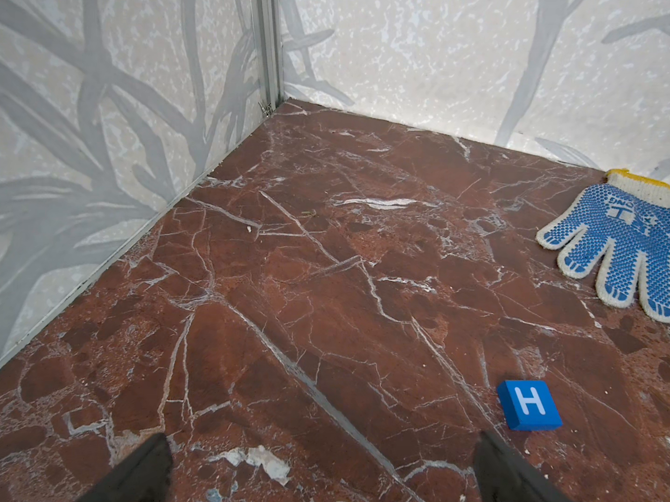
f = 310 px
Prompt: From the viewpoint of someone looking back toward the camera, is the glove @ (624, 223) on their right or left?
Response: Left

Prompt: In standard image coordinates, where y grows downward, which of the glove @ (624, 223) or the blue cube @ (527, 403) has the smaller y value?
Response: The glove

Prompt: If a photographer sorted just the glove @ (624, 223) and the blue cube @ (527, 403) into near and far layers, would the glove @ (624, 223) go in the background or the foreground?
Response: The background

